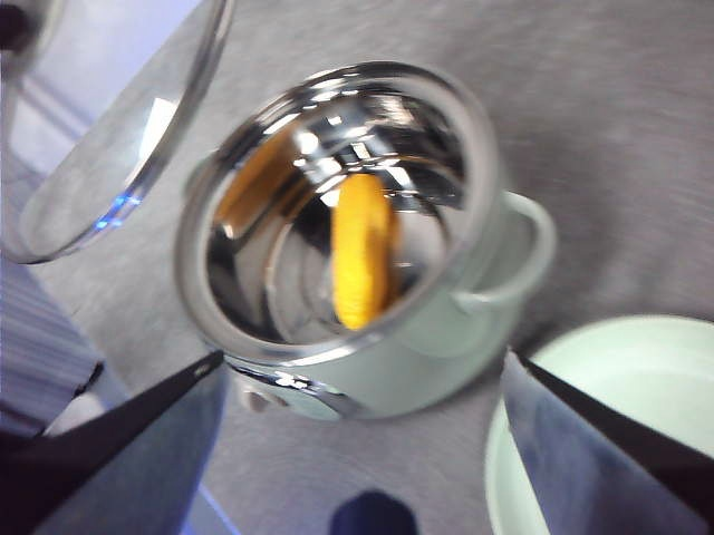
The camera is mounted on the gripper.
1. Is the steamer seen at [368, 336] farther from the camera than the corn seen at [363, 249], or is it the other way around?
corn
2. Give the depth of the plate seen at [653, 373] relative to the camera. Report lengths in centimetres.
32.1
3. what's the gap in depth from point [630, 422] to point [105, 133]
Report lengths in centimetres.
74.5
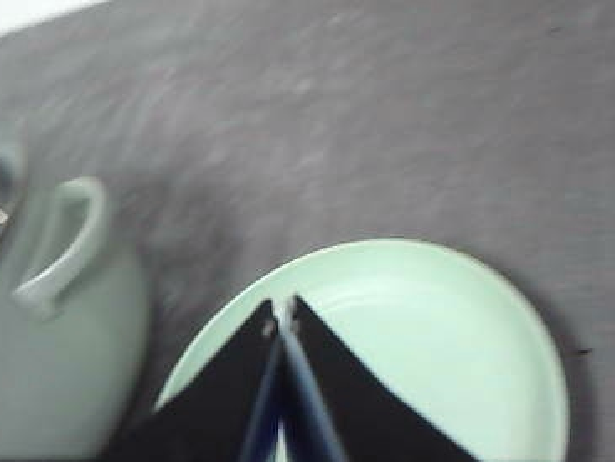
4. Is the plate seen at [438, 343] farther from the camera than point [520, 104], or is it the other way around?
point [520, 104]
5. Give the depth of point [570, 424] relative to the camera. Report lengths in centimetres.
33.0
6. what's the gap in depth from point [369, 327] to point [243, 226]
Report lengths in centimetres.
10.1
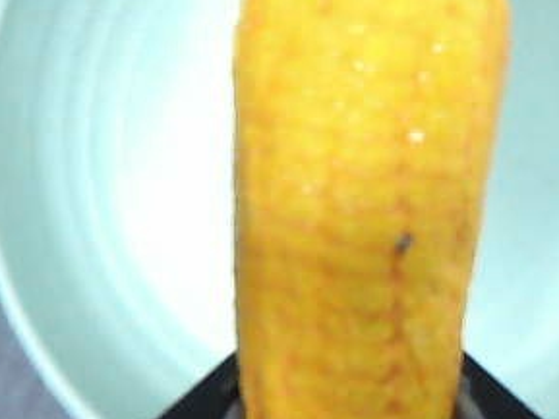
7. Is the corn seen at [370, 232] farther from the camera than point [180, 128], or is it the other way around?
point [180, 128]
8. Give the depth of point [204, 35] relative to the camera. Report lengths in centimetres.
23.0
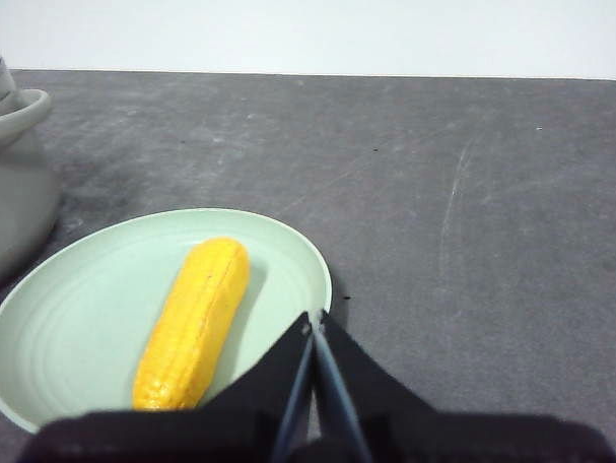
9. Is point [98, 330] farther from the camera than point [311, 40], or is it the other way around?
point [311, 40]
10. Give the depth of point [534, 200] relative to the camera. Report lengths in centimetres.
40.6
